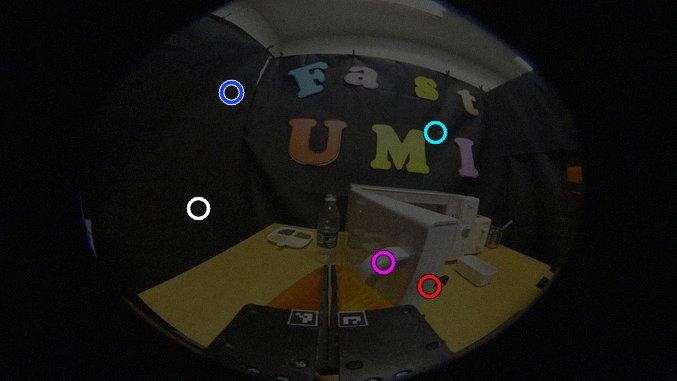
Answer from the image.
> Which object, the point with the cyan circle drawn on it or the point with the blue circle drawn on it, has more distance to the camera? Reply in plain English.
It's the point with the cyan circle drawn on it.
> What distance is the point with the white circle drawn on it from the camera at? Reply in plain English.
The camera is 56.0 cm from the point with the white circle drawn on it.
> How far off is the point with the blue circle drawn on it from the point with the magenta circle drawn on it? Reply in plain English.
Approximately 102.1 cm.
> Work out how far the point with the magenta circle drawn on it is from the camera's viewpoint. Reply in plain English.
Roughly 12.8 cm from the viewpoint.
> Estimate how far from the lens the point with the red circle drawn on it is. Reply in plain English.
About 11.8 cm from the camera.
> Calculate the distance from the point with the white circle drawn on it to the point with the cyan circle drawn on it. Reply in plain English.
It comes to 137.5 cm.
